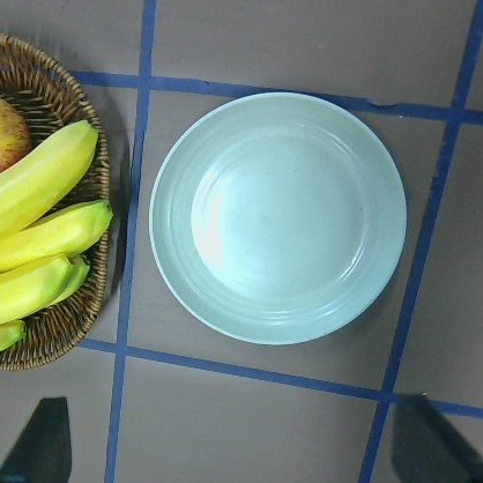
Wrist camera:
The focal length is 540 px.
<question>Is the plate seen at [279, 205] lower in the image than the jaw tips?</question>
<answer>no</answer>
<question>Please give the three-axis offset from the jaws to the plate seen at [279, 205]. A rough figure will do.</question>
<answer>2 inches to the right, then 1 inch up, then 11 inches forward</answer>
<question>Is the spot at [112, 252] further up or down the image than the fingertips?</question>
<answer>up</answer>
